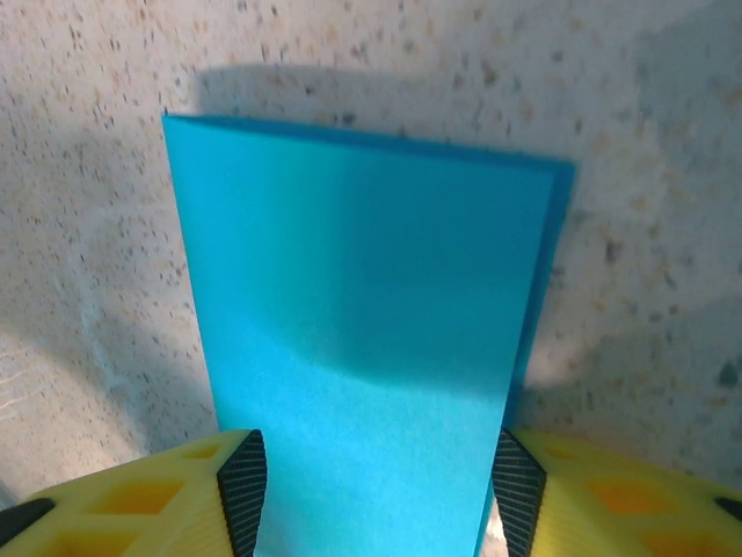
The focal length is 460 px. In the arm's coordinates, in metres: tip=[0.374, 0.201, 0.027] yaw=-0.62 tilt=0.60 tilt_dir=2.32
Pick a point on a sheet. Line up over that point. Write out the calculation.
Sheet: at (365, 313)
Spot straight below the gripper: (413, 416)
Error right in the picture ~ -0.012 m
Error up in the picture ~ 0.023 m
Picture right, in the arm's axes = (cos(yaw), sin(yaw)) = (cos(-0.62), sin(-0.62)) = (0.814, -0.581)
Picture up, in the arm's axes = (-sin(yaw), cos(yaw)) = (0.581, 0.814)
Move = error right * picture right + error up * picture up = -0.012 * (0.814, -0.581) + 0.023 * (0.581, 0.814) = (0.004, 0.026) m
New position = tip + move = (0.374, 0.201) + (0.004, 0.026) = (0.378, 0.227) m
Distance to move = sqrt(0.004**2 + 0.026**2) = 0.026 m
Lined up to begin with (within 0.02 m)? 0.026 >= 0.02, so no
